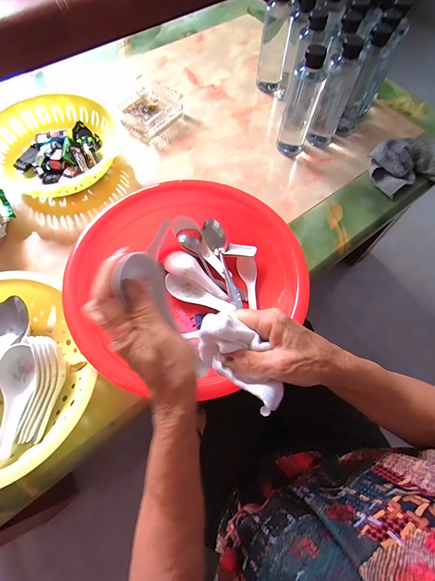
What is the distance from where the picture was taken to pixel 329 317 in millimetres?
1259

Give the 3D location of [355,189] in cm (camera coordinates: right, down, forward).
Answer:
(26.1, -19.2, 56.6)

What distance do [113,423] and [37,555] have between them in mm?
666

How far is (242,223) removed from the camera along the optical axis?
0.45 meters

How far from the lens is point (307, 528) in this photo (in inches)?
10.05

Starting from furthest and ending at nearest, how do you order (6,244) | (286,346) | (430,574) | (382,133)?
(382,133) → (6,244) → (286,346) → (430,574)

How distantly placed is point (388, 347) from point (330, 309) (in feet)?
0.94

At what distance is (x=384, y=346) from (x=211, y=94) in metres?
1.13

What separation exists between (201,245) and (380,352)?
111.7 centimetres

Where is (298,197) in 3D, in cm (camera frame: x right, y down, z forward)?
(15.0, -17.1, 55.3)

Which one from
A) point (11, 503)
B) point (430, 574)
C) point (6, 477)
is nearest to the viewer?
point (430, 574)

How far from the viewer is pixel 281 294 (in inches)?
16.42

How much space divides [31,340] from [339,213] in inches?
20.73

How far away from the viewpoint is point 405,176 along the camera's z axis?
1.849 feet

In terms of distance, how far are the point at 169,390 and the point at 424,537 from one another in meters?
0.20

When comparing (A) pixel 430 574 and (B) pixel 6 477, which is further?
(B) pixel 6 477

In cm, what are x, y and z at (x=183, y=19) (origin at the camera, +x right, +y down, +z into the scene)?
(-8.9, -71.9, 79.2)

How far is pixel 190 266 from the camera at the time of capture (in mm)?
442

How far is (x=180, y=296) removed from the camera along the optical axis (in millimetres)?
457

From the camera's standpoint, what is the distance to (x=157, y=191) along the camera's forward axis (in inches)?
17.27

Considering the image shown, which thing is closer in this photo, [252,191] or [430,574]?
[430,574]

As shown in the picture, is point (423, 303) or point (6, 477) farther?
point (423, 303)

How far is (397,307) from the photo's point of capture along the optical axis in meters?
1.16
